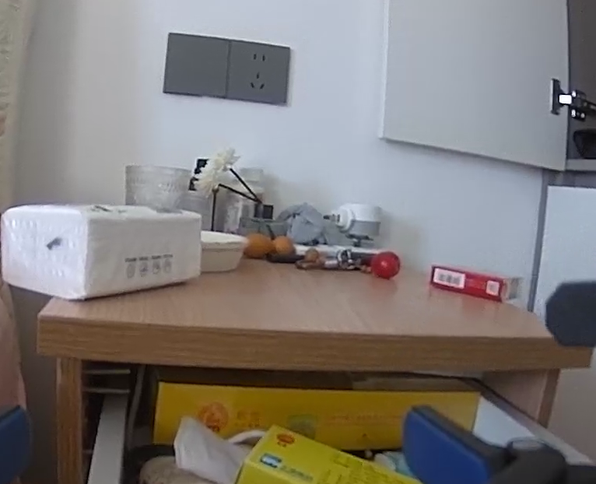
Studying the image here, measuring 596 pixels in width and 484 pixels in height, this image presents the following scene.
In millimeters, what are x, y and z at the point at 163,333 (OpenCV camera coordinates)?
(-77, 52, 321)

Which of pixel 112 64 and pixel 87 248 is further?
pixel 112 64

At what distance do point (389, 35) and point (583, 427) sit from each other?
65.2 centimetres

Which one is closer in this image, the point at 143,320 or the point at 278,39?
the point at 143,320

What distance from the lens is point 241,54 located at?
762 mm

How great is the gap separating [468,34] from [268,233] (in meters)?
0.455

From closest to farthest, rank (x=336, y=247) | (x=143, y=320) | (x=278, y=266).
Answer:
(x=143, y=320)
(x=278, y=266)
(x=336, y=247)

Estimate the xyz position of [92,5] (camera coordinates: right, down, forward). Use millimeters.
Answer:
(-267, -323, 697)

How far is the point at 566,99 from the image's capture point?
0.881 meters

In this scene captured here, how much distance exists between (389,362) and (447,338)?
43 millimetres

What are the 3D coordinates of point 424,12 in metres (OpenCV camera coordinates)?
(0.197, -0.344, 0.809)

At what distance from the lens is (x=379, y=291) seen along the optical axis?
1.673 ft

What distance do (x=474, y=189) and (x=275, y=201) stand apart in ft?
1.067

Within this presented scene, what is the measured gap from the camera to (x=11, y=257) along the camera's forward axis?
368 millimetres

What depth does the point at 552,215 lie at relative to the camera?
90.5 centimetres

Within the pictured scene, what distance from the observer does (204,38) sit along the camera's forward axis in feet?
2.444

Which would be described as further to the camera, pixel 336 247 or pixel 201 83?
pixel 201 83

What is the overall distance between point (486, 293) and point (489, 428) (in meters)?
0.142

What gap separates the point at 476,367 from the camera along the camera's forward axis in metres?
0.378

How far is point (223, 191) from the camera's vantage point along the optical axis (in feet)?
2.375

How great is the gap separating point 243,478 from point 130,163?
1.736ft

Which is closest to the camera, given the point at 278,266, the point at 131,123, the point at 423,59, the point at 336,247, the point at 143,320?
the point at 143,320

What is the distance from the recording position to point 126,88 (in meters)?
0.724
